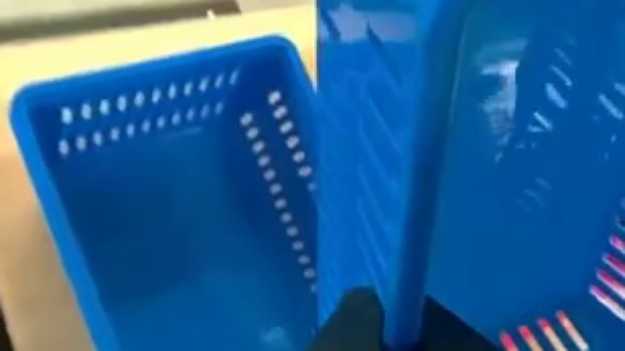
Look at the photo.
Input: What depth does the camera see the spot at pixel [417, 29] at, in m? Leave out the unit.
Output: 0.074
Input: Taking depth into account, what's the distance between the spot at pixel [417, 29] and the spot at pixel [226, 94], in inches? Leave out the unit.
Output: 9.0
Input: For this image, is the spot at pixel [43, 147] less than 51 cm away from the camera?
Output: Yep
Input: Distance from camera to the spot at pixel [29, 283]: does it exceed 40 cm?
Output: Nope
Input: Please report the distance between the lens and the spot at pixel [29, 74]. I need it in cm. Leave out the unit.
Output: 29.2
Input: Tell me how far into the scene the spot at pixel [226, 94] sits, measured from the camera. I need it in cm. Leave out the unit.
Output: 29.8
